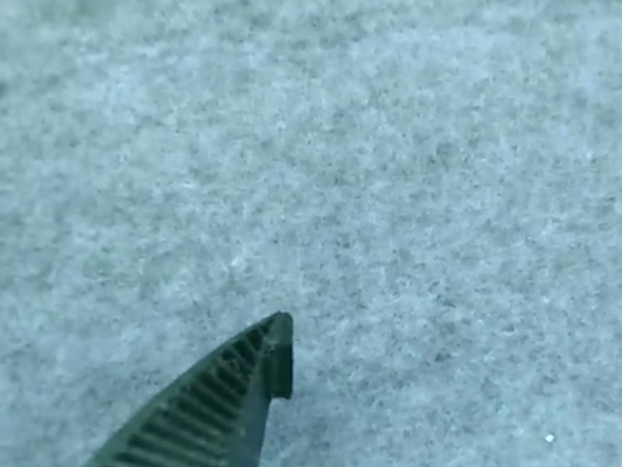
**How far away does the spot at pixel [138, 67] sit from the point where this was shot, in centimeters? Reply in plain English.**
Relative to the camera, the spot at pixel [138, 67] sits at a depth of 14.7 cm.

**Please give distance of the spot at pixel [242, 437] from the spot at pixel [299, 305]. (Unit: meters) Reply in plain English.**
The straight-line distance between the spot at pixel [242, 437] and the spot at pixel [299, 305] is 0.049 m.

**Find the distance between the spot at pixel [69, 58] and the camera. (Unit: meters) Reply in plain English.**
Relative to the camera, the spot at pixel [69, 58] sits at a depth of 0.147 m.

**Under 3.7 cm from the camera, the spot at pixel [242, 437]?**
No.

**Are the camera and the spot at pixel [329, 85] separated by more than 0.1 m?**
Yes.

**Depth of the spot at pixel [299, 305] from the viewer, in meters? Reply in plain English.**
The distance from the camera to the spot at pixel [299, 305] is 0.135 m.

